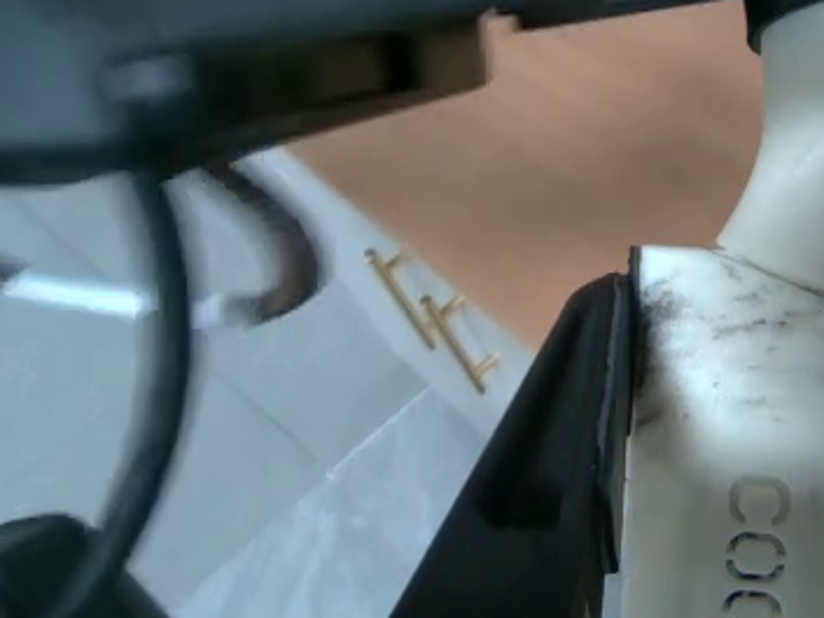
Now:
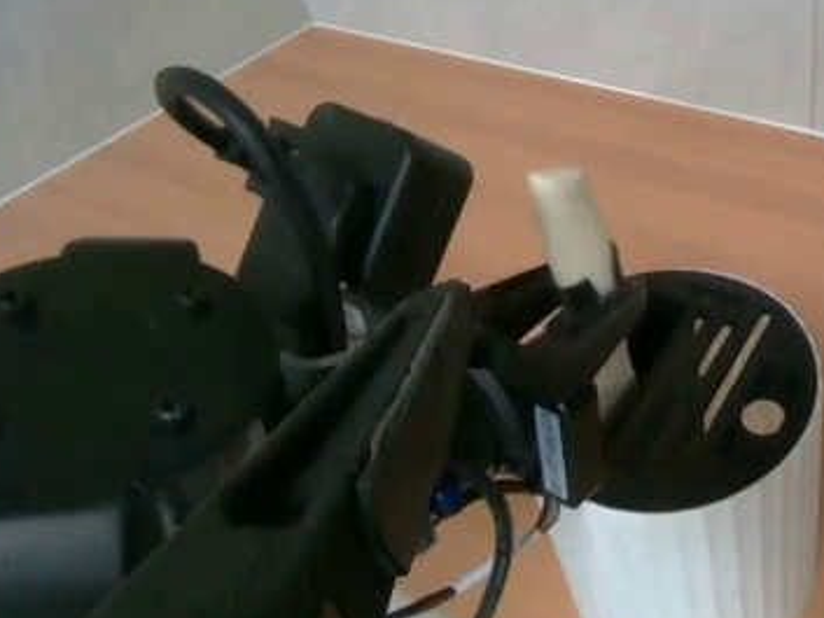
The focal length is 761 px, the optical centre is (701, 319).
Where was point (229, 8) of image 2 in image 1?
out of view
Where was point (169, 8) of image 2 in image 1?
out of view
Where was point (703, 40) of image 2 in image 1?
out of view
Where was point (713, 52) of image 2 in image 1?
out of view
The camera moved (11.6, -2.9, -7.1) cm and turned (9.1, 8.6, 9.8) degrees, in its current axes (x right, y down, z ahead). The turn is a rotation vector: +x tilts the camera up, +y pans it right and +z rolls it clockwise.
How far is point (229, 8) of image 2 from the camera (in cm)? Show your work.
Match in image 1: out of view, so can't triangulate
Estimated depth ~ 100.9 cm
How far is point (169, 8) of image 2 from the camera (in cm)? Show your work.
Match in image 1: out of view, so can't triangulate
Estimated depth ~ 94.9 cm
